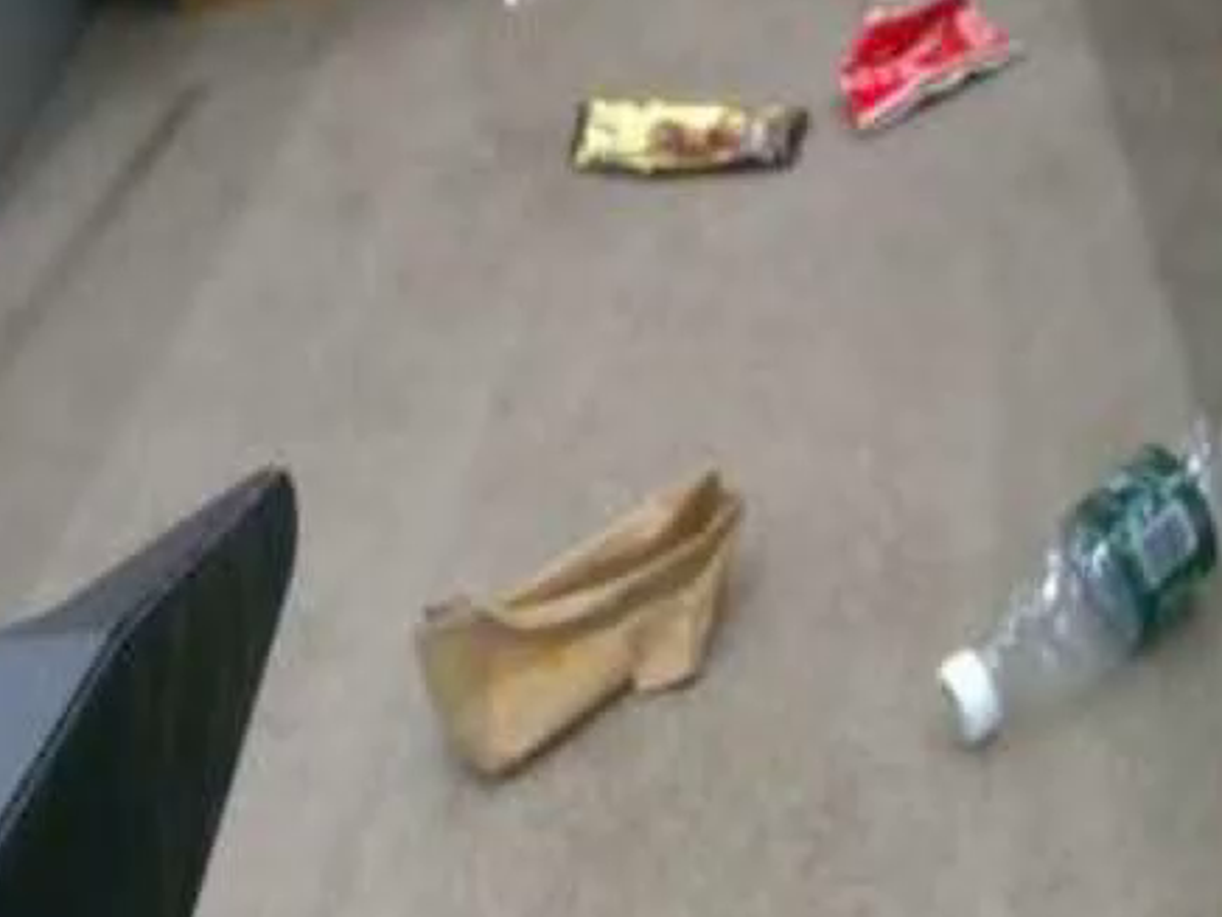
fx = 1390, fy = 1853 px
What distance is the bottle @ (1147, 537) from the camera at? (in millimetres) 670
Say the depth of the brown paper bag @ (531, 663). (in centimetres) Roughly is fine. 74
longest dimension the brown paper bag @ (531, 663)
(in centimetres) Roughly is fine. 17
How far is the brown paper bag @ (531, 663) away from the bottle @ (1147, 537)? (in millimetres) 321
